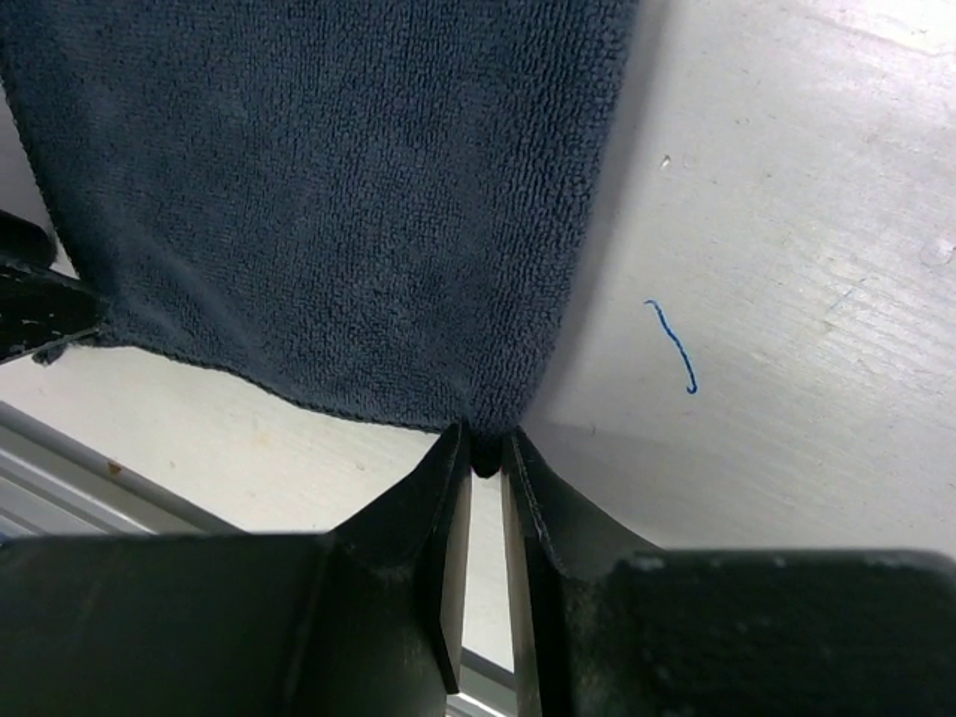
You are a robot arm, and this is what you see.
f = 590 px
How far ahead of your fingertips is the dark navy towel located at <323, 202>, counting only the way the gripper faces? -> 3.5 cm
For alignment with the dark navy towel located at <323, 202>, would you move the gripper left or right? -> left
